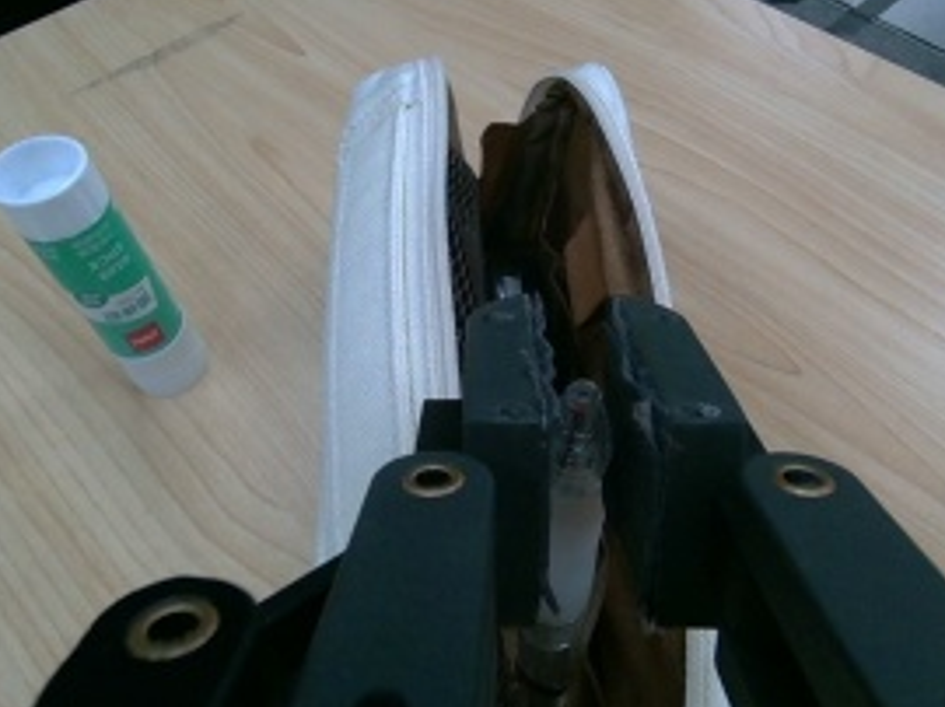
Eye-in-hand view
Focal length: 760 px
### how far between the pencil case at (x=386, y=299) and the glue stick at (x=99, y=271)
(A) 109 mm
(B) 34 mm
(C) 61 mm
(A) 109 mm

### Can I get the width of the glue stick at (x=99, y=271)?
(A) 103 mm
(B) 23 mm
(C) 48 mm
(B) 23 mm

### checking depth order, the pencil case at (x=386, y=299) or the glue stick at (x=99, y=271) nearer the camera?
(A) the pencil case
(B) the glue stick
(A) the pencil case

